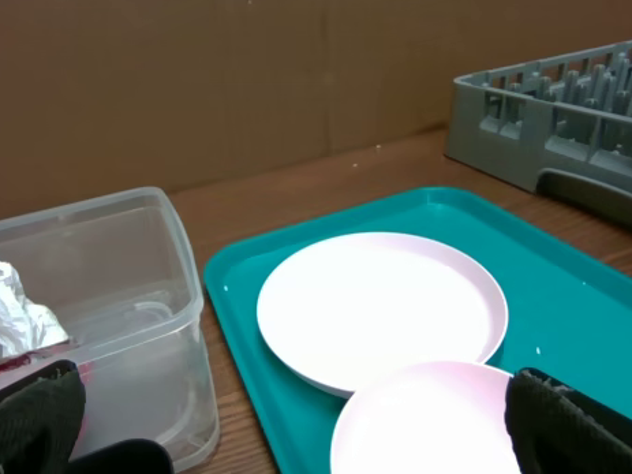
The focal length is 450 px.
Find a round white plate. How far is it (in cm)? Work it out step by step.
Pixel: (380, 302)
Edge pixels: (264, 336), (492, 278)
Size in the image = sqrt((492 - 264)^2 + (336 - 278)^2) = 235 px
Actual size: about 18.3 cm
Depth = focal length * actual size / size in the image = 450 * 18.3 / 235 = 35.0 cm
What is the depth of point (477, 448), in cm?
23.5
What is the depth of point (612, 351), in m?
0.30
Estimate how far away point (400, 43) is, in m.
0.63
